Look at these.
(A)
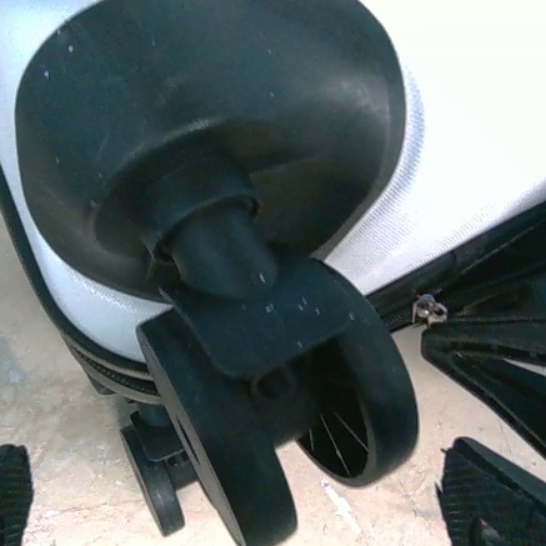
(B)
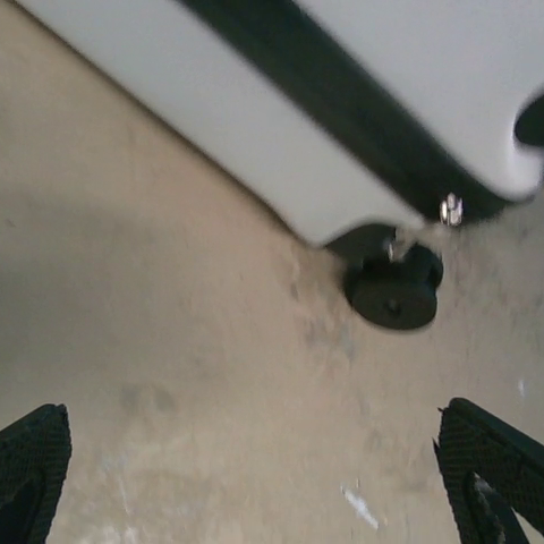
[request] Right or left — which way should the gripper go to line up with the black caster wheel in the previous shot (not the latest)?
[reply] left
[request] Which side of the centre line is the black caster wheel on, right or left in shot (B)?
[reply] right
